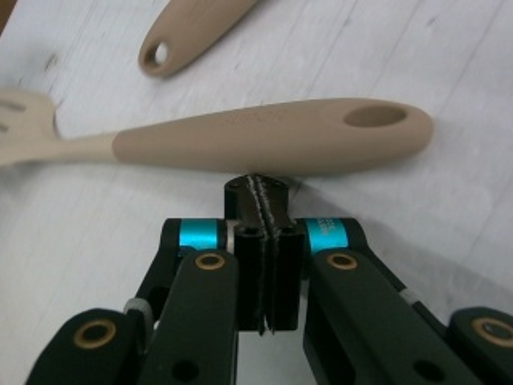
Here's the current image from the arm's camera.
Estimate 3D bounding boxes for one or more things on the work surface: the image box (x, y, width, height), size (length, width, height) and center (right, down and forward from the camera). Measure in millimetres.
- beige utensil handle: [112, 99, 321, 77], [113, 19, 15], [-8, -15, 116] mm

